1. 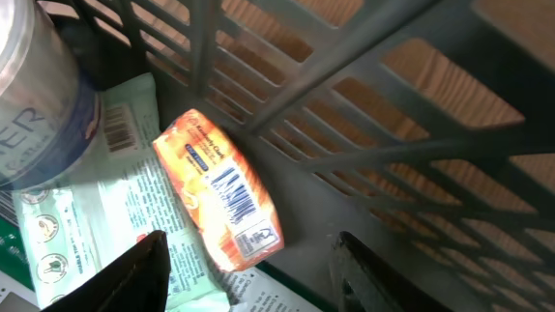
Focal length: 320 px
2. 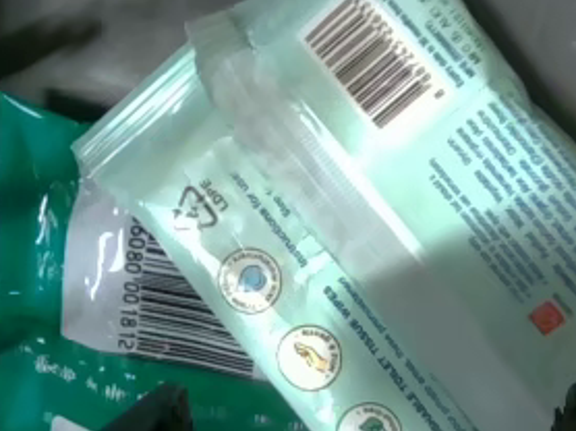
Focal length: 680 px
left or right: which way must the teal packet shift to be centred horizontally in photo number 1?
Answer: Right.
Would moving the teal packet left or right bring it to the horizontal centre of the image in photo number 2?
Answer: Left.
